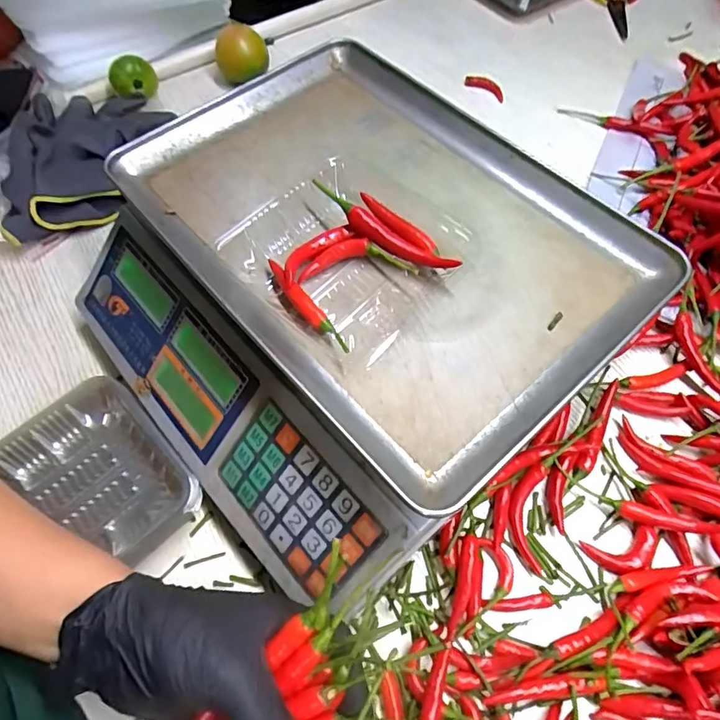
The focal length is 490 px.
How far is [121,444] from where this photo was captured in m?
0.37

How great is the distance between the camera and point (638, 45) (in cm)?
58.4

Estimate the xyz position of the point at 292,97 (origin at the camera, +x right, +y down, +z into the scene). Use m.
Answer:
(-0.052, -0.202, 0.378)

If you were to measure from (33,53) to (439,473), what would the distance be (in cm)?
76.6

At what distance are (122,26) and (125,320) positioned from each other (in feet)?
1.33

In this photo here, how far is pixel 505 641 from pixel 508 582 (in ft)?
0.11

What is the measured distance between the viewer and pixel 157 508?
0.34 meters

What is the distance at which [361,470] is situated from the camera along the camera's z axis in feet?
0.92

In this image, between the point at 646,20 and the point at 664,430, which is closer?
the point at 664,430

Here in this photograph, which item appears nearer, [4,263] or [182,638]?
[182,638]

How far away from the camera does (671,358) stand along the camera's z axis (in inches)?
16.14

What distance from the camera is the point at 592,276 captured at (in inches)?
12.04

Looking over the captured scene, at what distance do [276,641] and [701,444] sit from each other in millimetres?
321

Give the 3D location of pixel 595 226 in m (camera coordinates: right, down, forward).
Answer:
(0.154, -0.087, 0.319)

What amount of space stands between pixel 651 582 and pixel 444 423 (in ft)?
0.61

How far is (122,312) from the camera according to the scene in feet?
1.28

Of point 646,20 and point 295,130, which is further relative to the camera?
point 646,20

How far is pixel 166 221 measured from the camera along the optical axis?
0.34m

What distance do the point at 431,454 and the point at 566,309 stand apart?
0.12 meters

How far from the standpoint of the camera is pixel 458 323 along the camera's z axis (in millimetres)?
293

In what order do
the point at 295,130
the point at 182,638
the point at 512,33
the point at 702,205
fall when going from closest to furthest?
1. the point at 182,638
2. the point at 295,130
3. the point at 702,205
4. the point at 512,33

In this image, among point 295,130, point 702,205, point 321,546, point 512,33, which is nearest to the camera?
point 321,546

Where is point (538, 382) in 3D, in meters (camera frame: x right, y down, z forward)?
(0.099, 0.012, 0.273)
